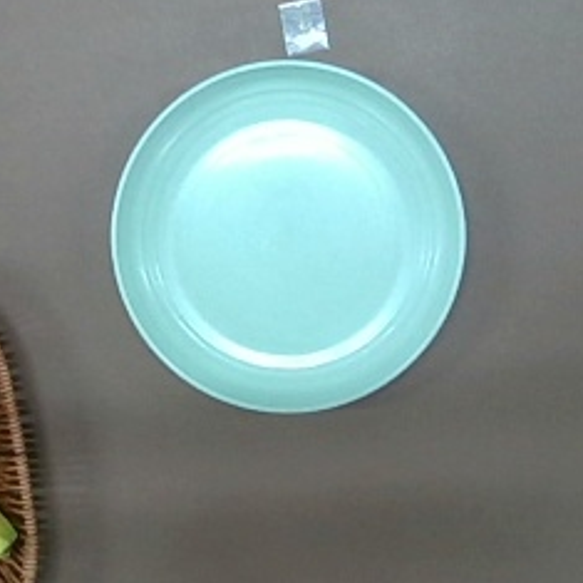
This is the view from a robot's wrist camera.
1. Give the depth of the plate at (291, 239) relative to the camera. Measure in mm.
555 mm.
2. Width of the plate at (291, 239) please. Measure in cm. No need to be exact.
20 cm.
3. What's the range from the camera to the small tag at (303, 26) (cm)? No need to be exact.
54 cm.
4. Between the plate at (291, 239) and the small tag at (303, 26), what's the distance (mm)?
121 mm.
